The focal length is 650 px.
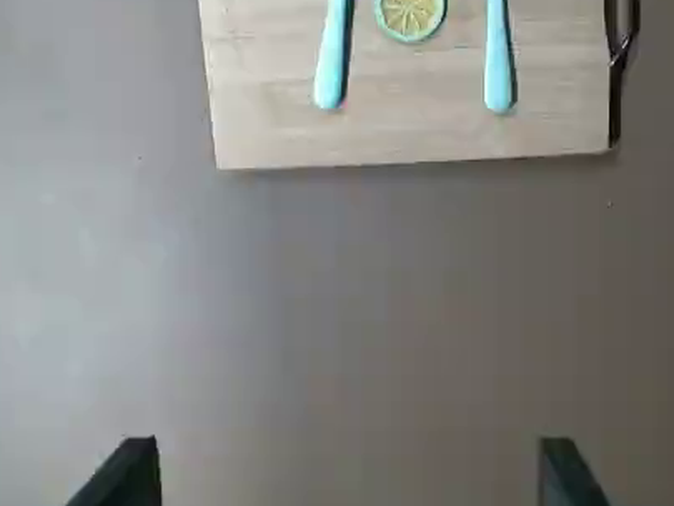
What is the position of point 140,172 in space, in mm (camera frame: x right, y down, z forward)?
(-178, -75, 601)

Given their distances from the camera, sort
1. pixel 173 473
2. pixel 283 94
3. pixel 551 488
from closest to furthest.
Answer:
pixel 551 488 → pixel 283 94 → pixel 173 473

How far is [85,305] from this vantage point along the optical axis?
645 millimetres

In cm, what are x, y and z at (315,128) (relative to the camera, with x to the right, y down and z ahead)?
(-1.8, -10.8, 55.9)

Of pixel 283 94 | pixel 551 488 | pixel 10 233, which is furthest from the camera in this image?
pixel 10 233

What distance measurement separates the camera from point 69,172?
2.004ft

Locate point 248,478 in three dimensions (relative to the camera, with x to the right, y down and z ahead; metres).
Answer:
(-0.088, 0.227, 0.672)

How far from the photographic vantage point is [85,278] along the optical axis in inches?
25.07

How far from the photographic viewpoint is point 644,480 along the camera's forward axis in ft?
2.009

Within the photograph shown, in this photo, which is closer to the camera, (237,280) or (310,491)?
(237,280)

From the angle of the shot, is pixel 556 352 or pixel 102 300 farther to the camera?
pixel 102 300

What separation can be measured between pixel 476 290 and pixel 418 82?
19.5 centimetres

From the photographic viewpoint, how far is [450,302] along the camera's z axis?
1.945 ft

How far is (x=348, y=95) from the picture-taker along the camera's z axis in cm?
54.7

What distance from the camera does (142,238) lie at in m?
0.618

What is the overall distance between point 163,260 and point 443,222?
0.866 feet

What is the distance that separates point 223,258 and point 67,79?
0.696 feet

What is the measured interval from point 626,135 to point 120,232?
18.34 inches

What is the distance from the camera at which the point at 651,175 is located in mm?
537

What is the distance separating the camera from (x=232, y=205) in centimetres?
59.7

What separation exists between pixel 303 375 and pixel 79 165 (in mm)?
286

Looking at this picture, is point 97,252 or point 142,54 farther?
point 97,252

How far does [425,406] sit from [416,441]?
0.038 metres
